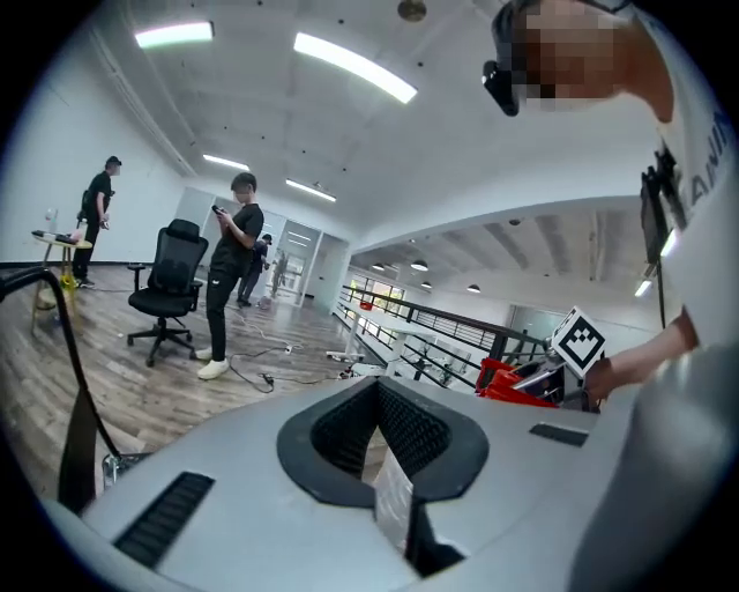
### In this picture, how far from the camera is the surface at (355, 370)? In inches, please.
67.3 inches.

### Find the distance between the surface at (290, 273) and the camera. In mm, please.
4788 millimeters.

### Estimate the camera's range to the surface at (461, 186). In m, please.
2.002 meters.

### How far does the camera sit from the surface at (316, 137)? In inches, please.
109.5 inches.

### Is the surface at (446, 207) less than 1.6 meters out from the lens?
No.

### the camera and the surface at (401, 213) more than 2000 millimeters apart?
Yes.

